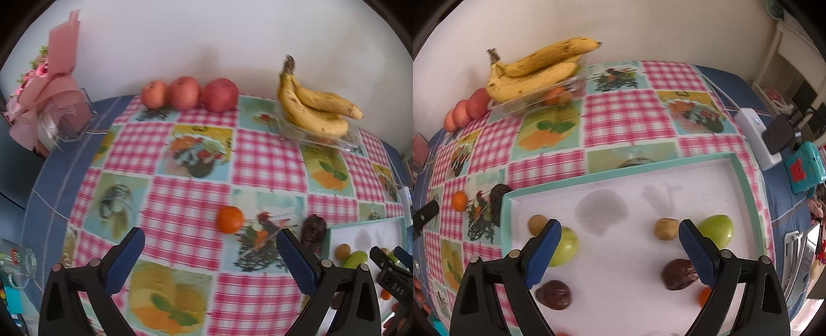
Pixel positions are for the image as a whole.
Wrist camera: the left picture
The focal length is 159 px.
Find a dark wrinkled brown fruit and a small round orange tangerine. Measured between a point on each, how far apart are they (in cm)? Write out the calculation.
Dark wrinkled brown fruit: at (314, 229), depth ≈ 16.7 cm
Small round orange tangerine: at (230, 219), depth ≈ 18.4 cm
Gap in the image plane ≈ 11.3 cm
Depth gap = 18.4 - 16.7 = 1.7 cm
Straight-line distance = √(gap in the image plane² + depth gap²) = √(11.3² + 1.7²) = 11.4 cm
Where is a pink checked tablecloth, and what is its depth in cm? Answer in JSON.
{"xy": [266, 160], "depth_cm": 24.6}
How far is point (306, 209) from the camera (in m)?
0.205
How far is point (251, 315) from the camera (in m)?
0.147
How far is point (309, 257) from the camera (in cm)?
6.7
